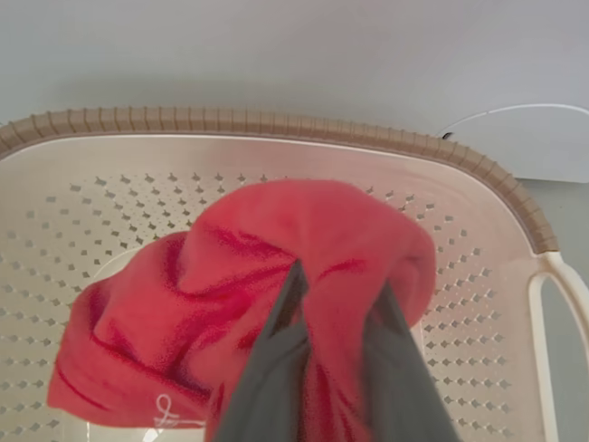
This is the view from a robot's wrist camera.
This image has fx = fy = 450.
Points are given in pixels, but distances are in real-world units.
From the spot at pixel x=454, y=43 to the spot at pixel x=414, y=154 it is 57 mm.
The distance between the lens and the spot at pixel x=0, y=274 is 254 mm.
In this image, the depth of the spot at pixel x=69, y=253 is roughly 299 mm.
The camera's distance to the spot at pixel x=536, y=55 comes out to 212 mm.
From where the picture was taken, the spot at pixel x=454, y=43 is about 210 mm away.
The spot at pixel x=156, y=196 is at a depth of 283 mm.
Relative to the camera, the spot at pixel x=2, y=179 sits at a depth of 231 mm.
